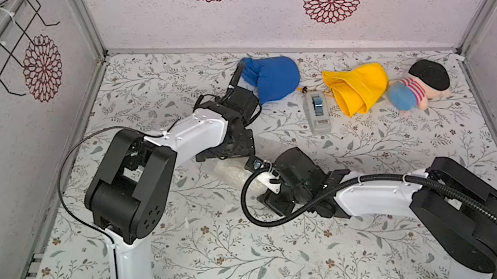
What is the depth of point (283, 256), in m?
0.841
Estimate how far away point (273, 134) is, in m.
1.046
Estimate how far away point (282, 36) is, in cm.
125.7
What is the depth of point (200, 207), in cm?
91.4
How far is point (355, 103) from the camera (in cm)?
104.9
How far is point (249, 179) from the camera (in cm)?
78.2
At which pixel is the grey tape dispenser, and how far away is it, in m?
(317, 101), 1.050 m
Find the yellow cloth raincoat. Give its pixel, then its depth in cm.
(356, 88), 104.5 cm
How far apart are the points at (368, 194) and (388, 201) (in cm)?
3.7
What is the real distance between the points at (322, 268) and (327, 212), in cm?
22.2
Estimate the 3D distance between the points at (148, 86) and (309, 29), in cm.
53.4
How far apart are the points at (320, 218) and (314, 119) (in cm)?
26.1
